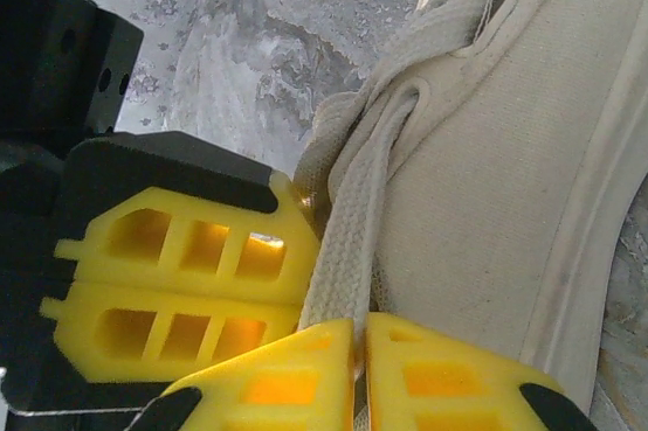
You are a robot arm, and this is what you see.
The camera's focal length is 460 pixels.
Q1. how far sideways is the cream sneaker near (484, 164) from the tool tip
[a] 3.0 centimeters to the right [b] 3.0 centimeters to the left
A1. [a]

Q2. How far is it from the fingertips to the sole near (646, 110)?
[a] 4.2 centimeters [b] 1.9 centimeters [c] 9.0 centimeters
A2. [c]

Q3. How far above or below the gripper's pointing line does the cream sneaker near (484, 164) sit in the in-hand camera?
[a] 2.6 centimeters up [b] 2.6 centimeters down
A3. [a]

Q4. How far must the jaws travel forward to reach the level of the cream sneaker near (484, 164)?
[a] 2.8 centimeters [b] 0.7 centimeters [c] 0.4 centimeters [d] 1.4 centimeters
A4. [a]

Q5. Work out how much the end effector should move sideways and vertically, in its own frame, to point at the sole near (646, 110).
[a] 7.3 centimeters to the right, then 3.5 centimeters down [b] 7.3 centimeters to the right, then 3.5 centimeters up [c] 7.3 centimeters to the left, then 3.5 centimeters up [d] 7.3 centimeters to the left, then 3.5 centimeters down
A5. [b]

